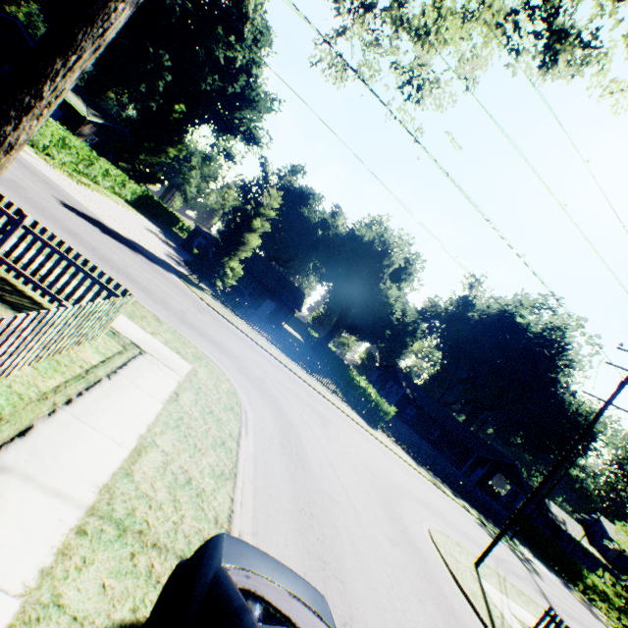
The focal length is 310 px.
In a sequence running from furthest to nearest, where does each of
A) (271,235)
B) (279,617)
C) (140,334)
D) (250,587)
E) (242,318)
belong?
(271,235) → (242,318) → (140,334) → (250,587) → (279,617)

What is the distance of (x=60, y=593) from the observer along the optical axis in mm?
2785

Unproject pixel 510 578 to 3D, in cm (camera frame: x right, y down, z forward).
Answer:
(1020, 1371, 1628)

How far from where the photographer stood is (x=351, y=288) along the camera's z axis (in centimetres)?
4509

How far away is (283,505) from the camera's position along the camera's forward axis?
265 inches

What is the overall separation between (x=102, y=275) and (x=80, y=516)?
4.98 meters

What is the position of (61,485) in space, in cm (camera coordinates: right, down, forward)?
(-289, 196, 360)

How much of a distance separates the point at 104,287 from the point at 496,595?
54.5 ft

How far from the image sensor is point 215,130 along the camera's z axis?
47.8 meters

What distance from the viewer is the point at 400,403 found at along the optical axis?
138 ft

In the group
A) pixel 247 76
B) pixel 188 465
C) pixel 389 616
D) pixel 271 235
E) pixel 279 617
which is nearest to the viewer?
pixel 279 617

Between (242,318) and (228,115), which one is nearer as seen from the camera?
(242,318)

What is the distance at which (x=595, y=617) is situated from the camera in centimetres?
2616

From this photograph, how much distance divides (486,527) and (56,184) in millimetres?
37747

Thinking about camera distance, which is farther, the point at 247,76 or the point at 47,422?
the point at 247,76

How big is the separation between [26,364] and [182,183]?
8452 centimetres

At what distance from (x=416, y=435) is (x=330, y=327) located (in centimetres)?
3796

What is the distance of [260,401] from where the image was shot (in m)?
11.3

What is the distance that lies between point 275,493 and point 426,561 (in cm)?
655

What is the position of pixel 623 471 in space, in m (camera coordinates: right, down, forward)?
(74.81, 38.06, 75.88)

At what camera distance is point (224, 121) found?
47.9 meters

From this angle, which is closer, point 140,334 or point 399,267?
point 140,334

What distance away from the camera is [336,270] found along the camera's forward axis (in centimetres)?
4472
